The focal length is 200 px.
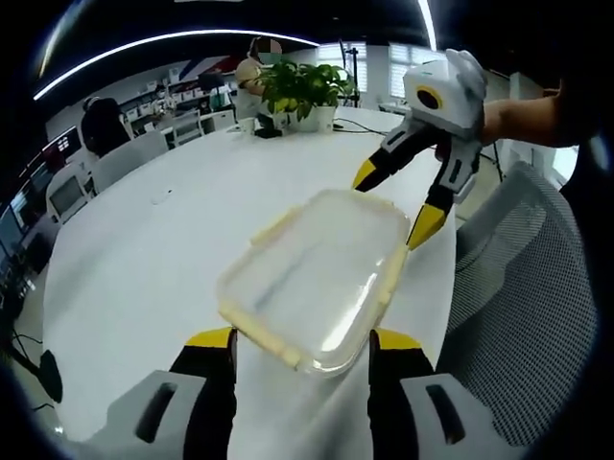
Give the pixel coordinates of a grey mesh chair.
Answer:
(519,287)

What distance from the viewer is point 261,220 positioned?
0.304 m

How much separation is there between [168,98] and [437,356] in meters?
6.129

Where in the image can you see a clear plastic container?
[311,273]

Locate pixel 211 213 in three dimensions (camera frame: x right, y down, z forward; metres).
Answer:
(-0.162, -0.041, 0.330)

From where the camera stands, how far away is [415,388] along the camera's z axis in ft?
0.155

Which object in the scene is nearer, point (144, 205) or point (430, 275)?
point (430, 275)

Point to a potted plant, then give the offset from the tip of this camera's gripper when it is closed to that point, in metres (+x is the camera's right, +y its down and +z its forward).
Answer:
[302, 91], offset (-0.002, -0.578, 0.478)

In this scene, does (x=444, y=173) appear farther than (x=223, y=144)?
No

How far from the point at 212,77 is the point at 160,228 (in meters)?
4.646

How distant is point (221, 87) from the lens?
3325 millimetres

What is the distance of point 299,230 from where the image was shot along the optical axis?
0.641 ft

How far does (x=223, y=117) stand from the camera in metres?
2.786

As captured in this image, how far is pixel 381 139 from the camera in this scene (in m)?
0.662

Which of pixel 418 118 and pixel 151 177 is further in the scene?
pixel 151 177

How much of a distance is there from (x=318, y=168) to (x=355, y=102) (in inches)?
80.71

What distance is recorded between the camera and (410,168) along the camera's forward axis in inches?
17.91

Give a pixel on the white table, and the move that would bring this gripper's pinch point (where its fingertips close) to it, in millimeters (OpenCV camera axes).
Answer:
(143, 249), offset (-270, -28, 142)

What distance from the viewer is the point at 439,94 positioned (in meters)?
0.107

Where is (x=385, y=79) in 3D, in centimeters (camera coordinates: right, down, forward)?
(205.9, -400.1, 369.3)

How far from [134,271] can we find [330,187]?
373mm
